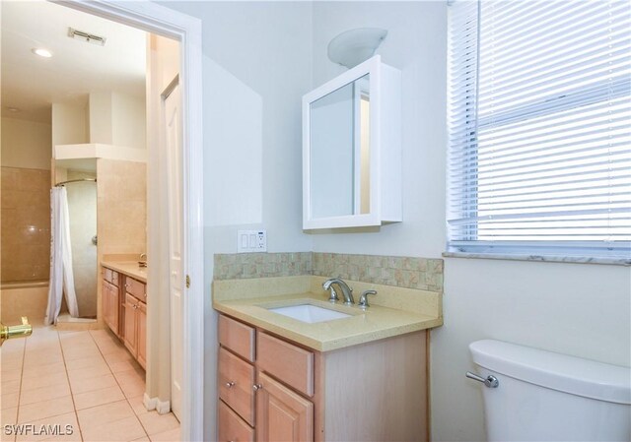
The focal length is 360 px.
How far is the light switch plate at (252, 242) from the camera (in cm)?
182.9
